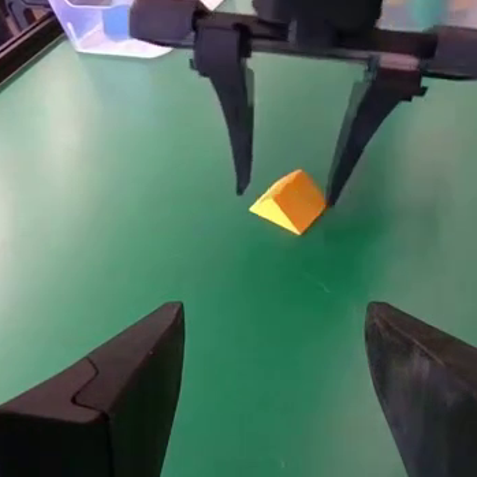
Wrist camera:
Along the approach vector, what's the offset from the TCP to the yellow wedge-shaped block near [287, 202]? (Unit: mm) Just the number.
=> 148
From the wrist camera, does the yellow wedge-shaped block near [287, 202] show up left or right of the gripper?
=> right
